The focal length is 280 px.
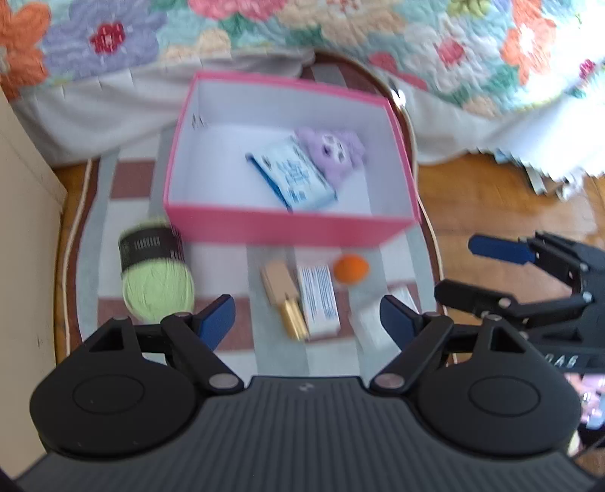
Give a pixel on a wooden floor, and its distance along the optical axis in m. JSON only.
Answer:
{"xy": [492, 197], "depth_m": 0.563}

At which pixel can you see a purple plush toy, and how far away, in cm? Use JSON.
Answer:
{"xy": [335, 151], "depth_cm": 40.3}

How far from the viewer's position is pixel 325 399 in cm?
5.4

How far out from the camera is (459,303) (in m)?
0.143

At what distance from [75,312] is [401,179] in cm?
46.1

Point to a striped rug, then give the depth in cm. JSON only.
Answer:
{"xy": [227, 273], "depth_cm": 33.8}

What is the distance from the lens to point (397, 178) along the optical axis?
36.4 centimetres

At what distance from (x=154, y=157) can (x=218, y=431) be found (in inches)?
16.28

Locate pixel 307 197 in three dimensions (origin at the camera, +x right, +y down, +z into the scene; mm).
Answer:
(4, -48, 377)

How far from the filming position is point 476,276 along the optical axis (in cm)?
45.7

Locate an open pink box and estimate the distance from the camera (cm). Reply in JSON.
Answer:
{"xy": [287, 225], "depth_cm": 30.0}

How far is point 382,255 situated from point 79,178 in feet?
1.574

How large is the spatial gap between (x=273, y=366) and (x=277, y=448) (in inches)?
11.67

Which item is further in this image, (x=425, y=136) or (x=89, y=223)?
(x=425, y=136)

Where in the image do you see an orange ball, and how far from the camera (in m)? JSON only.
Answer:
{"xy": [351, 268], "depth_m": 0.351}

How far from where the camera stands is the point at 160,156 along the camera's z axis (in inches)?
14.61

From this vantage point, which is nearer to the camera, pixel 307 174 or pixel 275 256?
pixel 275 256

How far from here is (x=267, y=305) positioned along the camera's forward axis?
13.25 inches

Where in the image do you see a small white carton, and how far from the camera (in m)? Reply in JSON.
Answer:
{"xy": [318, 299], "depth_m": 0.334}

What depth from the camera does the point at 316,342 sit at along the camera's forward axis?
1.100ft

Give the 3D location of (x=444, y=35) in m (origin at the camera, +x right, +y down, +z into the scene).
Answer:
(0.183, -0.257, 0.267)

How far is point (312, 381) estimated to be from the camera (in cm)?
6.1

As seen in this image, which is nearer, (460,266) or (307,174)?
(307,174)
